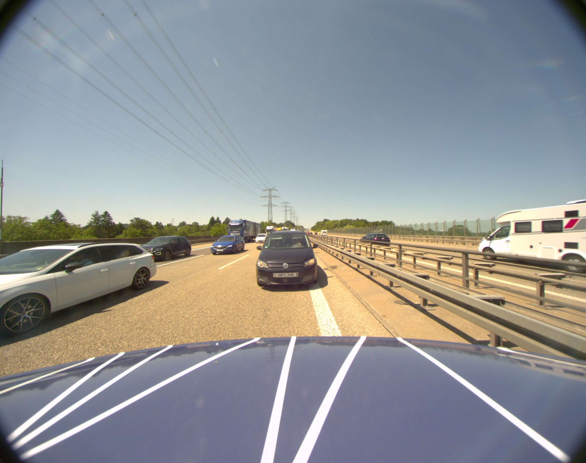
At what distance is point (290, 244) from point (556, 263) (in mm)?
11502

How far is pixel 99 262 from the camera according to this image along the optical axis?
482 cm

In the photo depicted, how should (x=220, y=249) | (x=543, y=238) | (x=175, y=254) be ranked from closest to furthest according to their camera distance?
1. (x=543, y=238)
2. (x=175, y=254)
3. (x=220, y=249)

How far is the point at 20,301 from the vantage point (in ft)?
11.0

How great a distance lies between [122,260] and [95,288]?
1.08 meters

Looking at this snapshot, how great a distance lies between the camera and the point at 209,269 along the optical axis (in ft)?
32.1

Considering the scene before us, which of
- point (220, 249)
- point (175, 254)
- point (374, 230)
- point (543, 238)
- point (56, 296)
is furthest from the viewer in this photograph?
point (374, 230)

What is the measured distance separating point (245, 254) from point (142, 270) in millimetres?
10324

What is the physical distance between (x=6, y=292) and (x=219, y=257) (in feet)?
38.3

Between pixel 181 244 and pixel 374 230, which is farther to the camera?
pixel 374 230

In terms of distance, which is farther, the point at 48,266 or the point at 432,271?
the point at 432,271

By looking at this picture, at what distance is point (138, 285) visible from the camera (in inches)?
234

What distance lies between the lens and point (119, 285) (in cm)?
526

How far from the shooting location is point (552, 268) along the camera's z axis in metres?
9.05

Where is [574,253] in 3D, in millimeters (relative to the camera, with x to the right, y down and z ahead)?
(11296, 811, 8286)

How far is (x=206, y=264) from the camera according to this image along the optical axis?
11.8 metres

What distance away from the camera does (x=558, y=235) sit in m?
8.98

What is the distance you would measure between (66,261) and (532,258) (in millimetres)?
16937

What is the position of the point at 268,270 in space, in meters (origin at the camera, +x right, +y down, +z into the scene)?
(-0.66, 0.95, 5.37)

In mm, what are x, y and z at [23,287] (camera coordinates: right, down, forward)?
(-4598, 902, 3498)

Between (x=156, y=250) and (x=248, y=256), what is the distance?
5.70m

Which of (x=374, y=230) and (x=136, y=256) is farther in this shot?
(x=374, y=230)

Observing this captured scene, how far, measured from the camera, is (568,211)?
830 cm
